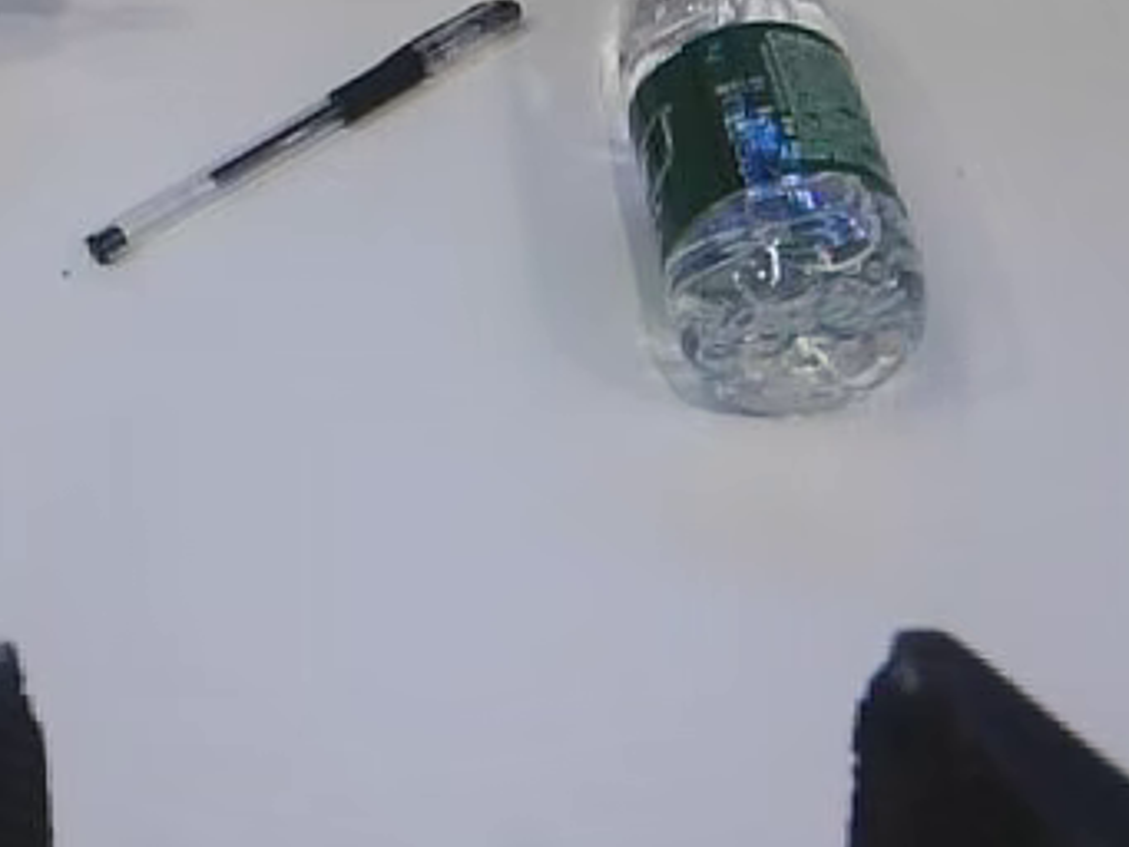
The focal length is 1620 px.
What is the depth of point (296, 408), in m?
0.395
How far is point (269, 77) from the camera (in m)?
0.471
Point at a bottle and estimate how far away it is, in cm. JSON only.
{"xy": [792, 263], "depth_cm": 35.7}
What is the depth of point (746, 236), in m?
0.362
